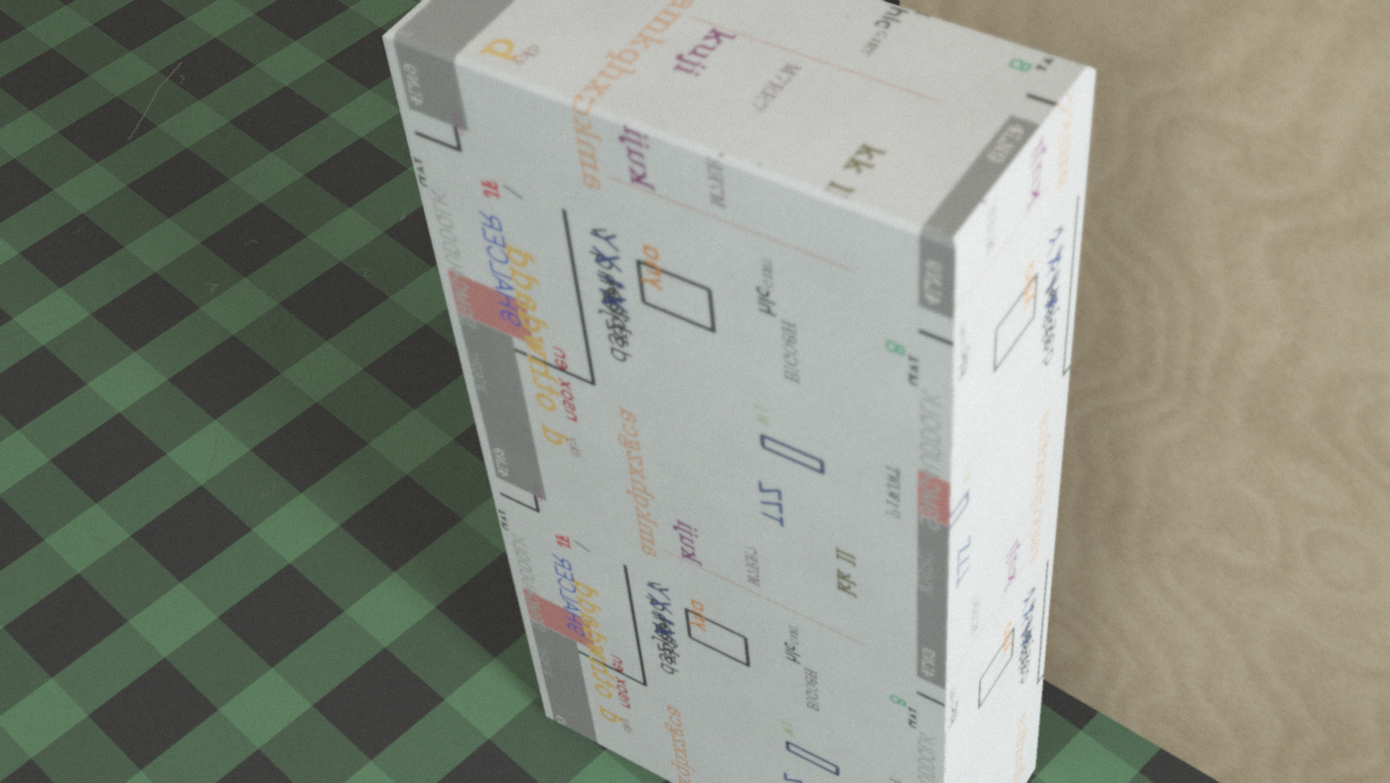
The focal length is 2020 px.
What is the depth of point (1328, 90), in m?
0.254
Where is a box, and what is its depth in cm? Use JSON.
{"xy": [763, 367], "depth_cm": 27.1}
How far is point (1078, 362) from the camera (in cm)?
32.0
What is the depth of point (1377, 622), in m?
0.312
